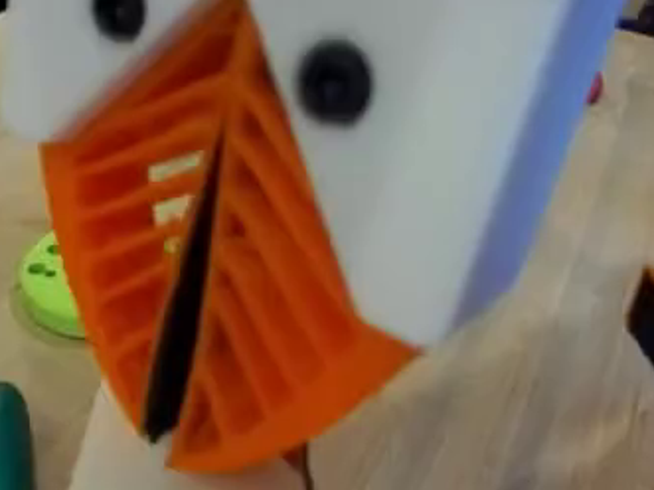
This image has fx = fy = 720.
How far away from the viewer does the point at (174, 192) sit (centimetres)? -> 14 centimetres
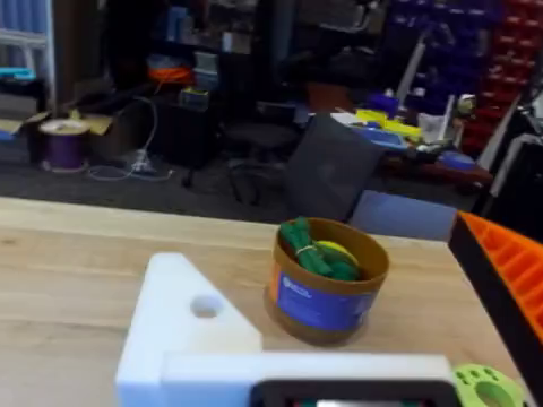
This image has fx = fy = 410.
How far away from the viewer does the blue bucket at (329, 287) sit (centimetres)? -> 43 centimetres
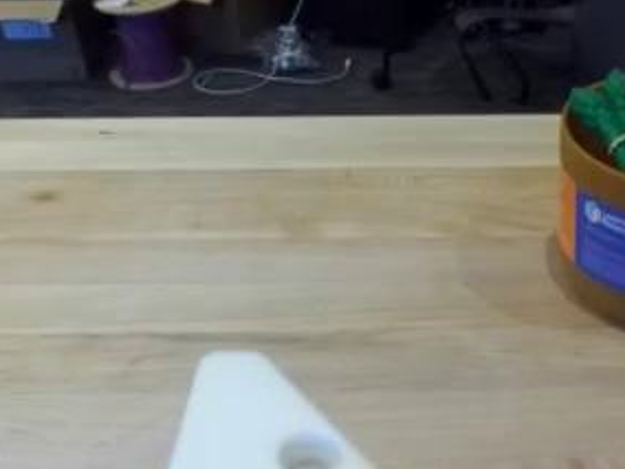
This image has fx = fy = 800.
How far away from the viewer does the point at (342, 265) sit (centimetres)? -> 50 centimetres
